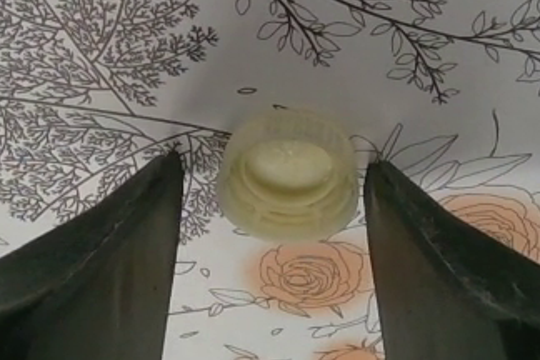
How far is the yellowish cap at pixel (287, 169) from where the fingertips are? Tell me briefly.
0.3 in, roughly.
